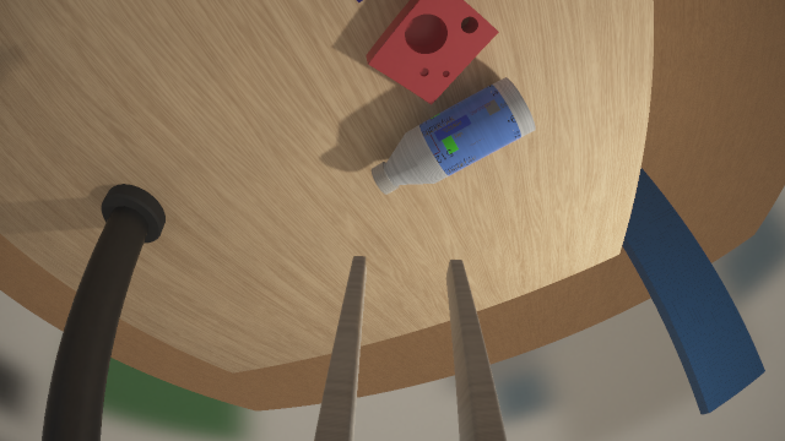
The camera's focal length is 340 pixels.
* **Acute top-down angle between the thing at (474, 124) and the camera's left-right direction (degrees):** 32°
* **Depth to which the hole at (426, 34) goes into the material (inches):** 0.8 inches
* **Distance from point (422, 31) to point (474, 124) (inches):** 3.6 inches
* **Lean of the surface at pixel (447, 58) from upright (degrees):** 90°
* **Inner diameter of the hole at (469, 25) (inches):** 0.6 inches
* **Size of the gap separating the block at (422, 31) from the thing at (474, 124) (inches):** 0.5 inches
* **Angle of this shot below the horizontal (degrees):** 42°
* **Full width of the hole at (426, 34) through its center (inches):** 1.3 inches
